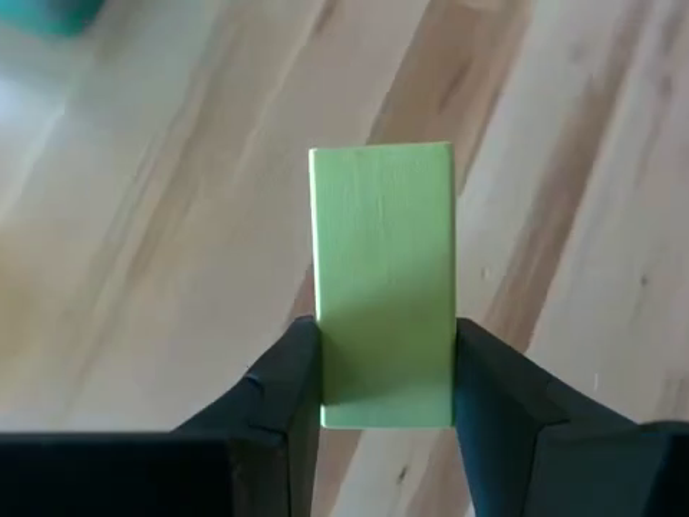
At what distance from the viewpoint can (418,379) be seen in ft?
0.306

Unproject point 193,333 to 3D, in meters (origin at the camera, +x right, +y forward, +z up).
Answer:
(-0.060, 0.183, -0.030)

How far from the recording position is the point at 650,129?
18.3 centimetres

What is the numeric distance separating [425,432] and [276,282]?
0.262ft

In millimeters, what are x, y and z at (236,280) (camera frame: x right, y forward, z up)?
(-43, 186, -9)

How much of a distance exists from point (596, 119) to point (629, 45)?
37 mm

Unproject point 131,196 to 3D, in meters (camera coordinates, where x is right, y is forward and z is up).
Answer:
(-0.091, 0.198, 0.027)

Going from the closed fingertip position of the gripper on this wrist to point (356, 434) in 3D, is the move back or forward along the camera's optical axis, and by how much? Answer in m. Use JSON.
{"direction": "forward", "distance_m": 0.061}

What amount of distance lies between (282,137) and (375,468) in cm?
13.6

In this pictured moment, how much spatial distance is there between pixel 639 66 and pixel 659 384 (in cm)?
12.6

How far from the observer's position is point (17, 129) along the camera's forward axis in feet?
0.686

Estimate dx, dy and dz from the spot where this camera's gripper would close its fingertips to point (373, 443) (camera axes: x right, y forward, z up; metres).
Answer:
(0.001, 0.060, -0.047)

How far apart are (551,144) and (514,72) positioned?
0.114ft

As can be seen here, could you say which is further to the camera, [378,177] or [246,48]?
[246,48]

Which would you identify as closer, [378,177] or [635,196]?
[378,177]

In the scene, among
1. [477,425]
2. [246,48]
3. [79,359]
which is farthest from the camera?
[246,48]

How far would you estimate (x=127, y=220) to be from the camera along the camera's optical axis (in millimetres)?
195

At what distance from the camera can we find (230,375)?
17.9 cm

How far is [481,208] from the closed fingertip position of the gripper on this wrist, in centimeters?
9.4

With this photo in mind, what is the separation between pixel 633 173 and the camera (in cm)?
18.0

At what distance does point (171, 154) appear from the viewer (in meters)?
0.200

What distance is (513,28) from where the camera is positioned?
197mm

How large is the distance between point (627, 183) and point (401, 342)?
0.457ft

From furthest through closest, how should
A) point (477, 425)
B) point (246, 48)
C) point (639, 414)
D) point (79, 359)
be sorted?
point (246, 48)
point (79, 359)
point (639, 414)
point (477, 425)

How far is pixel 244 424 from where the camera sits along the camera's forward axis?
0.199ft

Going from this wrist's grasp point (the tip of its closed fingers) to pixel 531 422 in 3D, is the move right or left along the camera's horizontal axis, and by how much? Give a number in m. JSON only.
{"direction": "right", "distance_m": 0.017}

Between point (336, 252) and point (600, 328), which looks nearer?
point (336, 252)
